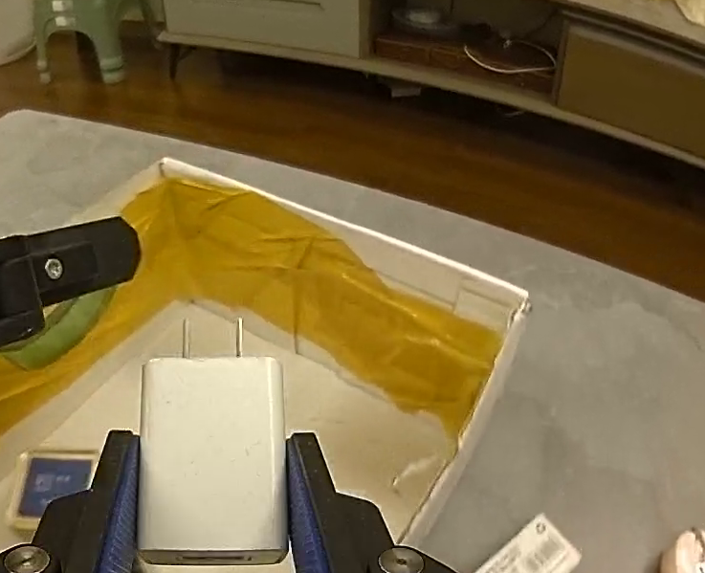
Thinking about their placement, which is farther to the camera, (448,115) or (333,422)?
(448,115)

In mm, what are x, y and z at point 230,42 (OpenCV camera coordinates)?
(-317, -689, 1540)

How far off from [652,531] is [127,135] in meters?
0.60

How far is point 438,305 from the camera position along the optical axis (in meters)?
0.29

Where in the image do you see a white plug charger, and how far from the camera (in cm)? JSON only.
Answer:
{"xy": [213, 466], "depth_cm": 10.9}

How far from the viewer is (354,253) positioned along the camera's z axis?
30.1cm

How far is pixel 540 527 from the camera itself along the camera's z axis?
0.29m

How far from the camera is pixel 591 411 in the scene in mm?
366

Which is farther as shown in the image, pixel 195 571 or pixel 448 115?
pixel 448 115

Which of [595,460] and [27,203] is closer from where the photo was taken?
[595,460]

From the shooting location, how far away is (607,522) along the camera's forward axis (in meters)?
0.31

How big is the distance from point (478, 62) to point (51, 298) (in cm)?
140.8

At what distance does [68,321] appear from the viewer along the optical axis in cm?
15.3

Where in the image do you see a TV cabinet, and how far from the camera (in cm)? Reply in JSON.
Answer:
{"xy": [500, 15], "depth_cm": 151.8}

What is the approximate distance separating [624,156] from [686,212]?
24.8 cm

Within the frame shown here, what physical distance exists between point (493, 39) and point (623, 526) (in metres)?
1.41

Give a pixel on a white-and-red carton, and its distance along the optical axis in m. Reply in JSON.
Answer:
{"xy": [523, 557], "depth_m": 0.278}

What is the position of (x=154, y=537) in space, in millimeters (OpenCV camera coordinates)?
(-36, 48, 101)

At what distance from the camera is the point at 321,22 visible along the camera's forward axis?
1406mm

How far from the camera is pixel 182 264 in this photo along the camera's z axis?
0.38 m

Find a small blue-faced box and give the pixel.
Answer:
(60,484)
